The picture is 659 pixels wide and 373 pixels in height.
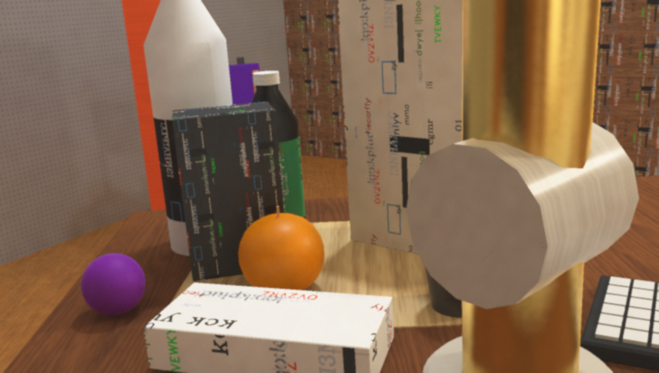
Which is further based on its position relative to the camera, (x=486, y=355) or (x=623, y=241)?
(x=623, y=241)

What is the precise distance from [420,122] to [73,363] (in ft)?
1.263

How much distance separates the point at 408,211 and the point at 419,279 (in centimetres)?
26.9

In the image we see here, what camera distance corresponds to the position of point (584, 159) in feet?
1.156

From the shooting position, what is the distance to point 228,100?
720mm

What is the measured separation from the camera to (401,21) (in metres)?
0.642

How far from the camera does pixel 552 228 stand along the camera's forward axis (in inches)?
12.76

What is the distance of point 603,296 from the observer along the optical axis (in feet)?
1.823

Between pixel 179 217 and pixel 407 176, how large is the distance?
257 mm

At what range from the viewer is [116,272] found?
585 mm

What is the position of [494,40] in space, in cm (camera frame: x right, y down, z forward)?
(8.4, -7.5, 33.4)

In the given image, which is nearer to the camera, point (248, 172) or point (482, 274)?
point (482, 274)

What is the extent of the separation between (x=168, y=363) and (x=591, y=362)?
0.999 feet

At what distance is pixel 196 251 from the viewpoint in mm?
661

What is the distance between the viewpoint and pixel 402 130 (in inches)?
26.51

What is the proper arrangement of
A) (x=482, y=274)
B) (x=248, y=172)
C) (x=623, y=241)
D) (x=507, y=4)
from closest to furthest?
(x=507, y=4), (x=482, y=274), (x=248, y=172), (x=623, y=241)

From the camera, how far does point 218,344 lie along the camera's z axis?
19.13 inches

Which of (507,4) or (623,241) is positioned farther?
(623,241)

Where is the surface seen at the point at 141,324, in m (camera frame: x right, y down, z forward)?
(-0.169, 0.124, 0.589)

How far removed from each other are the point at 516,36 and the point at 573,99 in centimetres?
4.5

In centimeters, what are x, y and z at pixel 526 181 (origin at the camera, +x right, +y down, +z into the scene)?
(9.7, -0.2, 32.3)

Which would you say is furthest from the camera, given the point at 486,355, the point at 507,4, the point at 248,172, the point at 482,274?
the point at 248,172

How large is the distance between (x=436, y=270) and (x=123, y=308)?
0.331 meters
